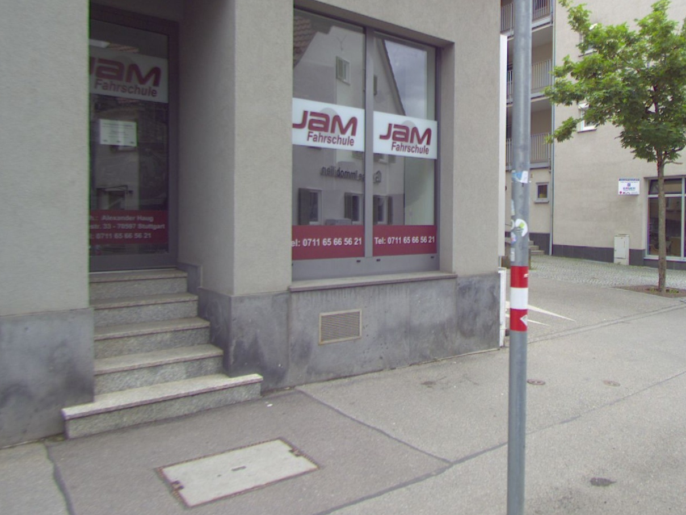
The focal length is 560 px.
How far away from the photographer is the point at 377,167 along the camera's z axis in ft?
18.0

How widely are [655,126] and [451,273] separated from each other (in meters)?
7.69

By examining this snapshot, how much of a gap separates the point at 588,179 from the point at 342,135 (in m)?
16.5

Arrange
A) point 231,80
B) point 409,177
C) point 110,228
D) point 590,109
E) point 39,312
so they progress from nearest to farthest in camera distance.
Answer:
point 39,312
point 231,80
point 110,228
point 409,177
point 590,109

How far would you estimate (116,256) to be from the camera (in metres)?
5.30

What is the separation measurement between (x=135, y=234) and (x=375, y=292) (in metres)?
2.26

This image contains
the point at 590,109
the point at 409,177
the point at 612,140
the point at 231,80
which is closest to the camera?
the point at 231,80

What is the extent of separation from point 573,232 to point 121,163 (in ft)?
53.4

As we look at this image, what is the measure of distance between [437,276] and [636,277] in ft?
33.1

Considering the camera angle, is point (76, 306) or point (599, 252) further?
point (599, 252)

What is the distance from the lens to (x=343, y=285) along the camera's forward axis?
200 inches

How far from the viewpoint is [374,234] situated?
18.5 ft

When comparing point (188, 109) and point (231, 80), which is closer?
point (231, 80)

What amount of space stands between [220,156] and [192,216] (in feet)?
2.67

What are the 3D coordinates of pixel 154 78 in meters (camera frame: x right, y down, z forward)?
(-1.74, -1.60, 5.38)

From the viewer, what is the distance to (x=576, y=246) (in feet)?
64.8

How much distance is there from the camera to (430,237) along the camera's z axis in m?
6.04

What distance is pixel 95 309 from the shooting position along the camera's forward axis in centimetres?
402

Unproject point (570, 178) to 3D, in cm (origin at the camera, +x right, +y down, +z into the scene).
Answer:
(838, -280, 1988)

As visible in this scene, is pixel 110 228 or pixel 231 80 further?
pixel 110 228

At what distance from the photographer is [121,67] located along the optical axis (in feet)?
17.2

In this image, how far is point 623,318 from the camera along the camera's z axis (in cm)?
837

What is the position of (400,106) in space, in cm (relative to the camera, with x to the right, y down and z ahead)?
(73, -183, 696)
